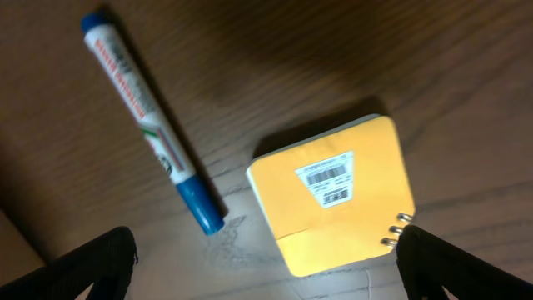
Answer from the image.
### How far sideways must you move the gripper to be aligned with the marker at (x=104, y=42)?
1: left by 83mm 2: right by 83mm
1: left by 83mm

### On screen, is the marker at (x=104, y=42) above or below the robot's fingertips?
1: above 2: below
1: above

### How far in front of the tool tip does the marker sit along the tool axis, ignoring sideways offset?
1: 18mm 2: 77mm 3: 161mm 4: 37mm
2: 77mm

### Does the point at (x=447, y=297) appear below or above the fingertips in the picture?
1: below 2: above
1: below

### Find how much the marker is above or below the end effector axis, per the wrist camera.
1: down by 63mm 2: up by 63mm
2: up by 63mm

